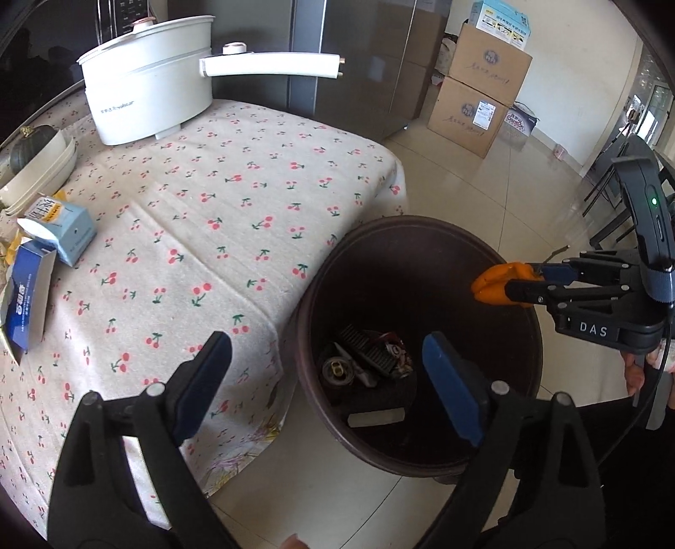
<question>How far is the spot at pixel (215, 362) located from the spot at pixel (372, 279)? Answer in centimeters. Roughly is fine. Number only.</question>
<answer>26</answer>
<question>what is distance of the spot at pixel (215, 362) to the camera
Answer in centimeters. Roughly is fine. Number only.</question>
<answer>9</answer>
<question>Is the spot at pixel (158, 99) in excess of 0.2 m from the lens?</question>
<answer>Yes.</answer>
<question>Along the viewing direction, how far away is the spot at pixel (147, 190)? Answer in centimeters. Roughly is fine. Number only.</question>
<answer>22</answer>
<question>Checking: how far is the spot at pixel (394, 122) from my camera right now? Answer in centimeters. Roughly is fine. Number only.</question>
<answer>82</answer>
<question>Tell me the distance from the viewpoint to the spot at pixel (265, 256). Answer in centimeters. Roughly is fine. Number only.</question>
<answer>18</answer>
